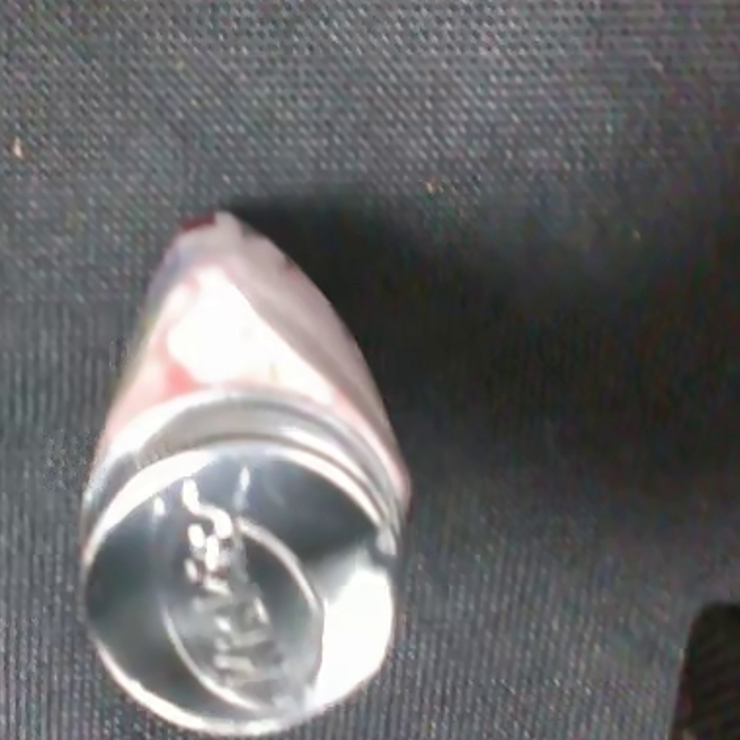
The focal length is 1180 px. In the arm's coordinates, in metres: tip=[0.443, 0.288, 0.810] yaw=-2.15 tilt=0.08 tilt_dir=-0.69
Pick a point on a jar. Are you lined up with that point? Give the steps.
Jar: pixel (243, 518)
Spot straight below the gripper: (273, 694)
Error right in the image ≈ -0.003 m
Error up in the image ≈ 0.022 m
Image right, in the arm's axes = (cos(yaw), sin(yaw)) = (cos(-2.15), sin(-2.15)) = (-0.547, -0.837)
Image up, in the arm's axes = (-sin(yaw), cos(yaw)) = (0.837, -0.547)
Move = error right × image right + error up × image up = -0.003 × (-0.547, -0.837) + 0.022 × (0.837, -0.547) = (0.020, -0.010) m
New position = tip + move = (0.443, 0.288) + (0.020, -0.010) = (0.463, 0.278) m
Length of the move = √(0.020² + (-0.010)²) = 0.022 m
Lined up (within 0.02 m)? 0.022 ≥ 0.02, so no
